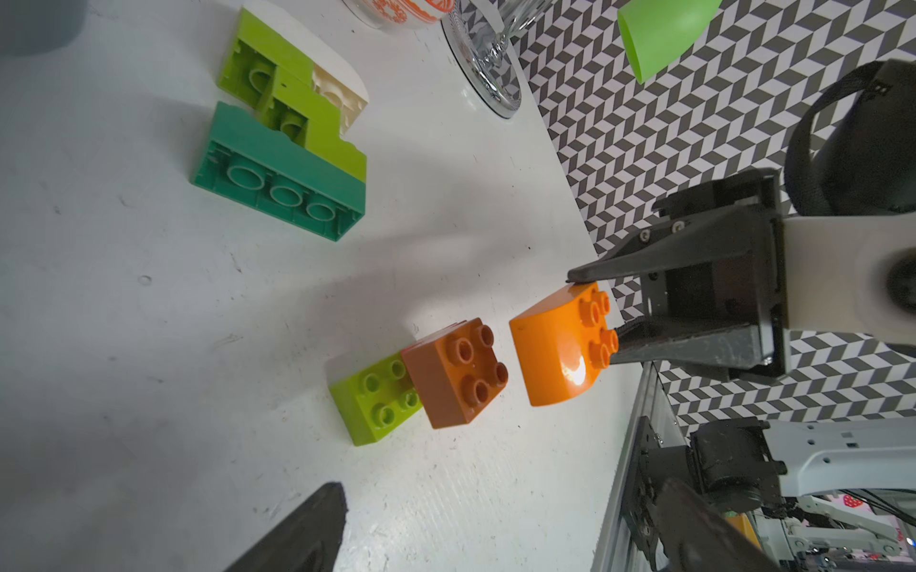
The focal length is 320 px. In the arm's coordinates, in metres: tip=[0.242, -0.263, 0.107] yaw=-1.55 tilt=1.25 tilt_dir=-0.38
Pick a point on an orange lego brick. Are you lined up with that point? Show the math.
Orange lego brick: pixel (564, 340)
Spot straight below the gripper: (336, 504)
Gap right in the image ≈ 0.015 m
Gap up in the image ≈ 0.044 m
Image right, in the arm's axes = (cos(yaw), sin(yaw)) = (cos(-1.55), sin(-1.55)) = (0.021, -1.000)
Image up, in the arm's axes = (-sin(yaw), cos(yaw)) = (1.000, 0.021)
Move = gap right × image right + gap up × image up = 0.015 × (0.021, -1.000) + 0.044 × (1.000, 0.021) = (0.044, -0.014) m
Goal = tip + move = (0.242, -0.263) + (0.044, -0.014) = (0.286, -0.277) m
Distance to move = √(0.044² + (-0.014)²) = 0.046 m
Lined up (within 0.02 m)? 0.046 ≥ 0.02, so no
